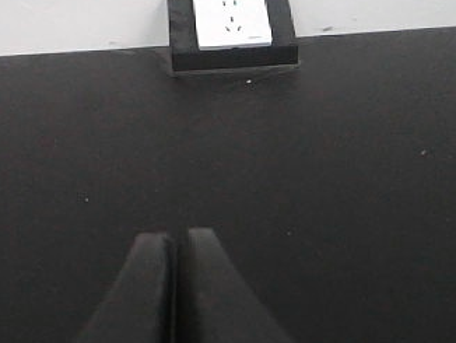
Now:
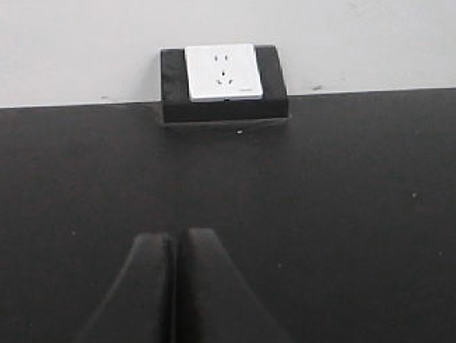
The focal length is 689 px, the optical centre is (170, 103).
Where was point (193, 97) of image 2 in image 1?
[202, 45]
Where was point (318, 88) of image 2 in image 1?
[328, 29]
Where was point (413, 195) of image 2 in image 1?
[422, 153]
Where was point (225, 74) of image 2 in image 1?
[234, 21]
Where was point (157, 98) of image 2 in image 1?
[165, 43]
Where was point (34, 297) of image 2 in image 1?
[48, 270]
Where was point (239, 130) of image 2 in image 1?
[248, 80]
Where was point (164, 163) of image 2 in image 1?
[173, 118]
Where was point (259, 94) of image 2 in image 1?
[268, 41]
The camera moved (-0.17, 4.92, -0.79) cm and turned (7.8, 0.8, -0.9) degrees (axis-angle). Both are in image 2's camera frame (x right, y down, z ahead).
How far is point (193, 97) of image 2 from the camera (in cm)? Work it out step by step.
Same point in image 1: (202, 45)
Lens distortion: small
Corrected for the turn = (202, 45) rotated by (-7.8, -0.8, 0.9) degrees = (192, 139)
Disparity in y = 139 − 97 = 42 px
Pixels from centre = 139 − 103 = 36 px
Depth = (focal length × move down − pixels from centre × move ahead) ÷ disparity = (689 × 4.92 − 36 × (-0.79)) ÷ 42 = (3389.88 − (-28.44)) ÷ 42 = 3418.32 ÷ 42 = 81.4 cm
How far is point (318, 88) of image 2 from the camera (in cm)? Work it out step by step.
Same point in image 1: (328, 29)
Lens distortion: small
Corrected for the turn = (328, 29) rotated by (-7.8, -0.8, 0.9) degrees = (318, 126)
Disparity in y = 126 − 88 = 38 px
Pixels from centre = 126 − 103 = 23 px
Depth = (focal length × move down − pixels from centre × move ahead) ÷ disparity = (689 × 4.92 − 23 × (-0.79)) ÷ 38 = (3389.88 − (-18.17)) ÷ 38 = 3408.05 ÷ 38 = 89.7 cm
